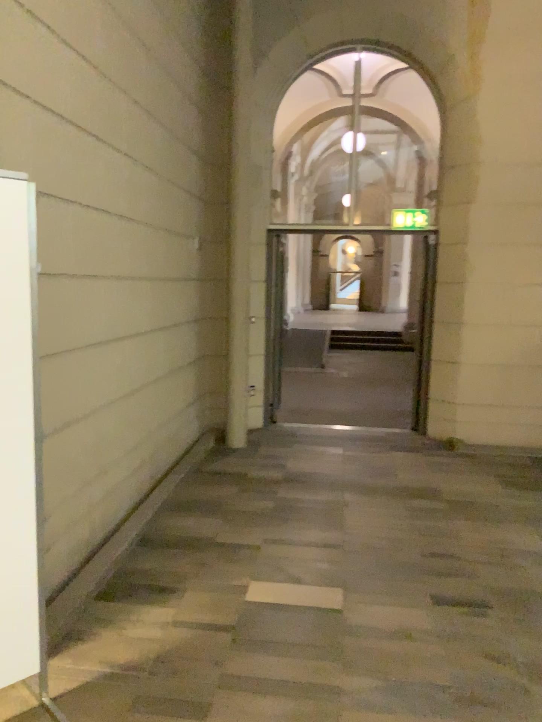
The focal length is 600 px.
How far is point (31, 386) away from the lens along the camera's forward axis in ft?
6.80

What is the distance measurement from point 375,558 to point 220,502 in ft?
4.19

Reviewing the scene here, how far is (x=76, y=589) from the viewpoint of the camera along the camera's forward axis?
2.92 metres

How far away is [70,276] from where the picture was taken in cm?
302

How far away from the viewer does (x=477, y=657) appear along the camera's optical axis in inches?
102

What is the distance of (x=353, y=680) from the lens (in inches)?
95.1

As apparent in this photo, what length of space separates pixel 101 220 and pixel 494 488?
3518mm

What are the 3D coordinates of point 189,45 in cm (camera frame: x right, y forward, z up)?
(-66, 491, 253)

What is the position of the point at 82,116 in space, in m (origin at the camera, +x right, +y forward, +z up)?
(-0.96, 3.06, 1.22)

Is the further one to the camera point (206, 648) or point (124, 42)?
point (124, 42)

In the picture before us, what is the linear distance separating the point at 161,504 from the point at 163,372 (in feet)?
3.55

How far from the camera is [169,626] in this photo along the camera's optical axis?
2758mm

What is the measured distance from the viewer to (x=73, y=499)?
3184 mm

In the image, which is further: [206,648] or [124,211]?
[124,211]

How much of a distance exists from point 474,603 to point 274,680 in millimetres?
1181

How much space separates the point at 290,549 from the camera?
357 centimetres

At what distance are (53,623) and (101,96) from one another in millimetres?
2701

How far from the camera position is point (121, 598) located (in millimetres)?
2975

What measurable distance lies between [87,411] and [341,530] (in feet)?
5.83

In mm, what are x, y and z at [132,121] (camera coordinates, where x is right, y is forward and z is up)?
(-866, 3771, 1464)
